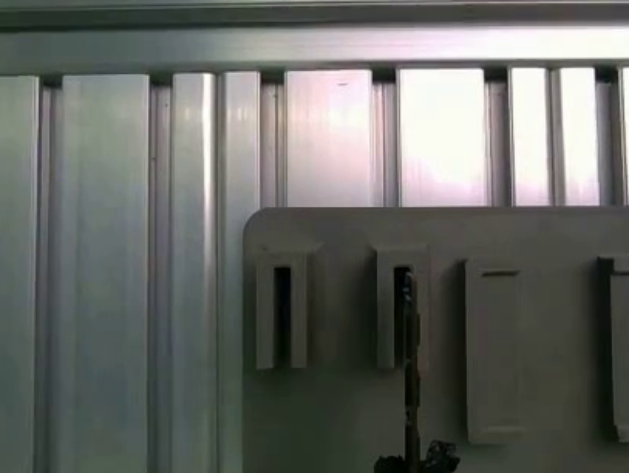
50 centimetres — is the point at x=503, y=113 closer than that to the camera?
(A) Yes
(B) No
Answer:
(A)
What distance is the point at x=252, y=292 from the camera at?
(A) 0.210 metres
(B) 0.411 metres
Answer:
(A)
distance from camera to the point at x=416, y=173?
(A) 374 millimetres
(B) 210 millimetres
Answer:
(B)
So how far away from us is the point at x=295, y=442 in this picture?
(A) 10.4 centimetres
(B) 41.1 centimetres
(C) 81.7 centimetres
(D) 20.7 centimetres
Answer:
(D)
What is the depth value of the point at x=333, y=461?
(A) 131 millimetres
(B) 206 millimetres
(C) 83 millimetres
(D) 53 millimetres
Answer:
(B)
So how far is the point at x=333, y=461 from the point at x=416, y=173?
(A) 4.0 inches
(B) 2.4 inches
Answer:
(A)
